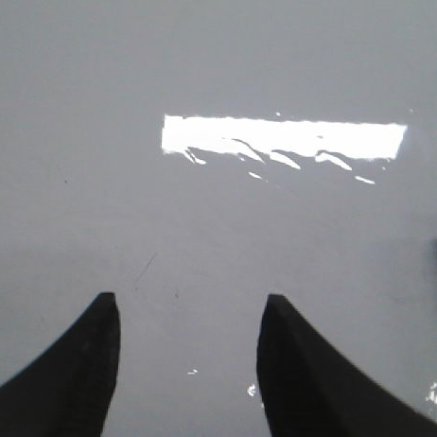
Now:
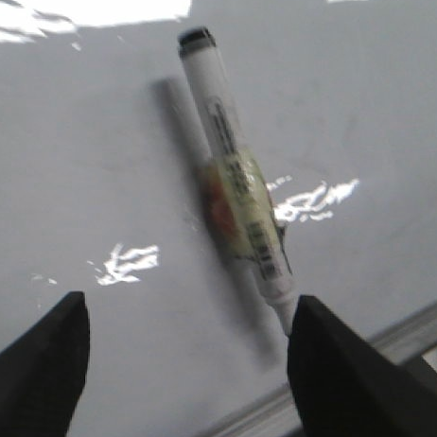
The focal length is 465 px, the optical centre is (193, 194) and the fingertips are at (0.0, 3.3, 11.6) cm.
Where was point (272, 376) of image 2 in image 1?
out of view
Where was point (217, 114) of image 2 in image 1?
out of view
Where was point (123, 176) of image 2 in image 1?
[404, 308]
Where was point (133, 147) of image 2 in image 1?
[415, 287]
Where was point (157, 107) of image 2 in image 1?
out of view
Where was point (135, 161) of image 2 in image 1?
[415, 299]
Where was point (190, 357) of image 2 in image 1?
out of view
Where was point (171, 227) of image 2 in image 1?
out of view
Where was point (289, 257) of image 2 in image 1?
out of view
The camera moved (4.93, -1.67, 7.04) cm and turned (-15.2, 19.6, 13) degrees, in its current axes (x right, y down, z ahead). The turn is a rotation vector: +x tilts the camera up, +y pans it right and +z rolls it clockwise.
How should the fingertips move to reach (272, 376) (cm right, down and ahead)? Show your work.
Same point in image 1: out of view, so can't triangulate
Depth by eye ≈ 20.3 cm
Right of the camera = (x - centre x) × depth / focal length = (272 - 193) × 20.3 / 465 = 3.4 cm
Down from the camera = (y - centre y) × depth / focal length = (376 - 194) × 20.3 / 465 = 7.9 cm
From the fingertips = (right, down, depth) - fingertips = (3.4, 7.9, 20.3) - (0.0, 3.3, 11.6) = (3.4, 4.6, 8.7) cm
Between the fingers? no
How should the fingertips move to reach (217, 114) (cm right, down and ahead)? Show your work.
Same point in image 1: out of view, so can't triangulate
Depth by eye ≈ 18.1 cm
Right of the camera = (x - centre x) × depth / focal length = (217 - 193) × 18.1 / 465 = 0.9 cm
Down from the camera = (y - centre y) × depth / focal length = (114 - 194) × 18.1 / 465 = -3.1 cm
From the fingertips = (right, down, depth) - fingertips = (0.9, -3.1, 18.1) - (0.0, 3.3, 11.6) = (0.9, -6.4, 6.5) cm
Between the fingers? no
